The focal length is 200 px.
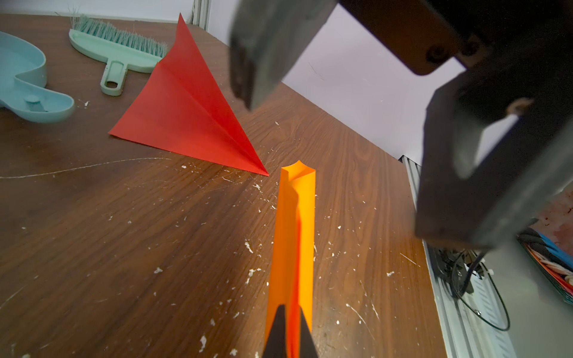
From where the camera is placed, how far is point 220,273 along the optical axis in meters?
0.18

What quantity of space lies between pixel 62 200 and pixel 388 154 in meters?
0.63

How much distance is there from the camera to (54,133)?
198 millimetres

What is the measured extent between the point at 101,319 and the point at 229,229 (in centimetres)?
11.0

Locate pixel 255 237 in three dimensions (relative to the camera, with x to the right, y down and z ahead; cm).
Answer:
(-3.5, 4.5, 22.0)

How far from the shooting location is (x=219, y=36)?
1.940ft

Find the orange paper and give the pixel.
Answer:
[293,232]

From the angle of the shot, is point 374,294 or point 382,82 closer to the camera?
point 374,294

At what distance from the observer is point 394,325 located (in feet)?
0.75

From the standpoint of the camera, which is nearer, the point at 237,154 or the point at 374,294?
the point at 374,294

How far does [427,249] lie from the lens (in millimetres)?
354

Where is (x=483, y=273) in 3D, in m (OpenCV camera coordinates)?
(0.374, 0.139, 0.380)

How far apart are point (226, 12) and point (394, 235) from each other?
2.207 ft

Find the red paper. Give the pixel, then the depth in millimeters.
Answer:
(186, 105), 305 millimeters

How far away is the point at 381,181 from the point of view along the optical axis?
1.436 feet

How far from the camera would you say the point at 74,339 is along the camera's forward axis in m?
0.12

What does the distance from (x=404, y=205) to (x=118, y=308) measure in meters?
0.46

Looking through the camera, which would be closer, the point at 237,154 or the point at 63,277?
the point at 63,277

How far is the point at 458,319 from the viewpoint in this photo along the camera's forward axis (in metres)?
0.28
